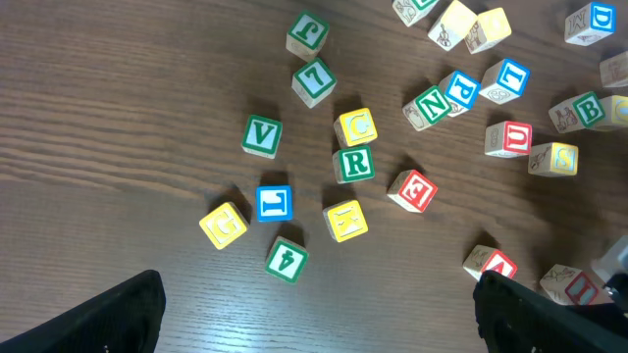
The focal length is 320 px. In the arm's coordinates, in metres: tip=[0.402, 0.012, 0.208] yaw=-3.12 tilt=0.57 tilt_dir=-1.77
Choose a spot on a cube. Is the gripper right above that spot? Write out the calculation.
Cube: pixel (223, 224)
Going straight down, the gripper lands at: (284, 236)
Error right in the picture ≈ -0.053 m
Error up in the picture ≈ 0.011 m
Picture right, in the arm's axes = (cos(yaw), sin(yaw)) = (cos(-3.12), sin(-3.12)) = (-1.000, -0.022)
Picture up, in the arm's axes = (-sin(yaw), cos(yaw)) = (0.022, -1.000)
Move = error right * picture right + error up * picture up = -0.053 * (-1.000, -0.022) + 0.011 * (0.022, -1.000) = (0.053, -0.010) m
Target = tip + move = (0.402, 0.012) + (0.053, -0.010) = (0.455, 0.002) m
Length of the move = sqrt(0.053^2 + (-0.010)^2) = 0.054 m
Lined up (within 0.02 m)? 0.054 >= 0.02, so no
